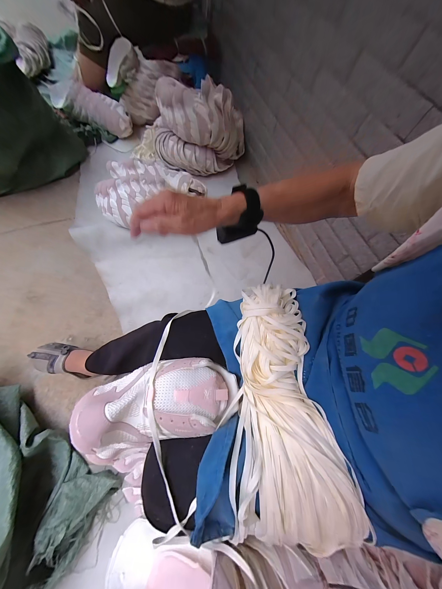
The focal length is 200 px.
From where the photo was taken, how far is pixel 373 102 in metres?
0.465

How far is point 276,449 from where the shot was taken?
275 millimetres

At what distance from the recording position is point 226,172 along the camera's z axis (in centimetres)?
106.7

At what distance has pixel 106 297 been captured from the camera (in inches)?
29.65

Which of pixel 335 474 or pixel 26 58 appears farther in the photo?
pixel 26 58

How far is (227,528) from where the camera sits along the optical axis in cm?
25.2

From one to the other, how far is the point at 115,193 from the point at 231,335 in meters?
0.762

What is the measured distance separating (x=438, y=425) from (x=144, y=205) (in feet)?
1.244

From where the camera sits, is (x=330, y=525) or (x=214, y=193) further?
(x=214, y=193)

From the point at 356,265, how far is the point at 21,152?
1379mm

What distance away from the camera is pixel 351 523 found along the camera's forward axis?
0.243 m

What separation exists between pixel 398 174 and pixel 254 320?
25.7cm

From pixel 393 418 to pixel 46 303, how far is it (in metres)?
0.989

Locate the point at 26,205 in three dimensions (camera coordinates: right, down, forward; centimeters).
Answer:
(-89.7, -41.1, 91.3)

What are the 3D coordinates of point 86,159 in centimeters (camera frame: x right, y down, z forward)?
(-72.0, -71.9, 105.7)

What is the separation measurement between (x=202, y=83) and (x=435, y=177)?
39.22 inches

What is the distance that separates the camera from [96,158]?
1.094 metres

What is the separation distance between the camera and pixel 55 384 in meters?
0.632

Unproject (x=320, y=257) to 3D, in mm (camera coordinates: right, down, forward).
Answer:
(374, -141, 746)

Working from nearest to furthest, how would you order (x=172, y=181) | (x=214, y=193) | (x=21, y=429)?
(x=21, y=429), (x=172, y=181), (x=214, y=193)

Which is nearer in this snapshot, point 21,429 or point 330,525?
point 330,525

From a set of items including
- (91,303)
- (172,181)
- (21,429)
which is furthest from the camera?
(172,181)

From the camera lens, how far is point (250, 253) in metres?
0.852
